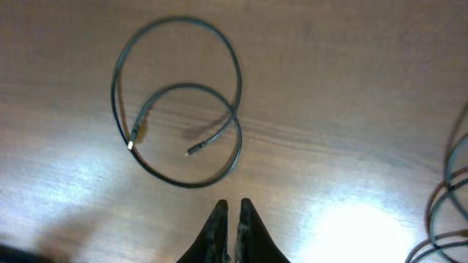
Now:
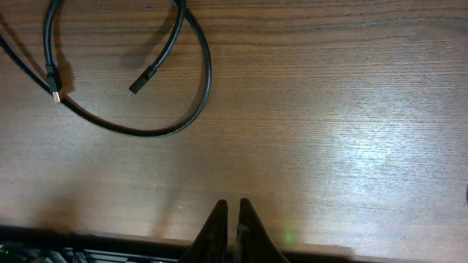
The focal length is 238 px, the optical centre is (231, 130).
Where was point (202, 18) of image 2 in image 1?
[242, 121]
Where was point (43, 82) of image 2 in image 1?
[123, 134]
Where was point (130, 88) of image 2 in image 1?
[188, 151]
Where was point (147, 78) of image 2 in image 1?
[200, 147]
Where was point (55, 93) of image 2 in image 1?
[130, 143]
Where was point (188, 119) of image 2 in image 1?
[213, 180]
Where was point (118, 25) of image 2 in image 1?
[190, 113]
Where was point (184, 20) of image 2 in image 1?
[232, 119]
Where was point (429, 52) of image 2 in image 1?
[369, 168]
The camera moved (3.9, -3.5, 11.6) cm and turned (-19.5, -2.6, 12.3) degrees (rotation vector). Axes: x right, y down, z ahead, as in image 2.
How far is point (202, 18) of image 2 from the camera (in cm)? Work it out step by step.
Match in image 1: (242, 121)
Lens distortion: small
With the camera's turn undone = (242, 121) rotated by (19.5, 2.6, -12.3) degrees = (243, 32)
Parallax in x = 243 − 202 = 41 px
Pixels from centre = 243 − 231 = 12 px
Depth = (focal length × move right − pixels from centre × move ahead) ÷ parallax = (238 × 3.9 − 12 × 11.6) ÷ 41 = (928.2 − 139.2) ÷ 41 = 789 ÷ 41 = 19.2 cm
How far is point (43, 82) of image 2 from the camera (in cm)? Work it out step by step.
Match in image 1: (123, 134)
Lens distortion: small
With the camera's turn undone = (123, 134) rotated by (19.5, 2.6, -12.3) degrees = (127, 75)
Parallax in x = 127 − 43 = 84 px
Pixels from centre = 127 − 231 = -104 px
Depth = (focal length × move right − pixels from centre × move ahead) ÷ parallax = (238 × 3.9 − (-104) × 11.6) ÷ 84 = (928.2 − (-1206.4)) ÷ 84 = 2134.6 ÷ 84 = 25.4 cm
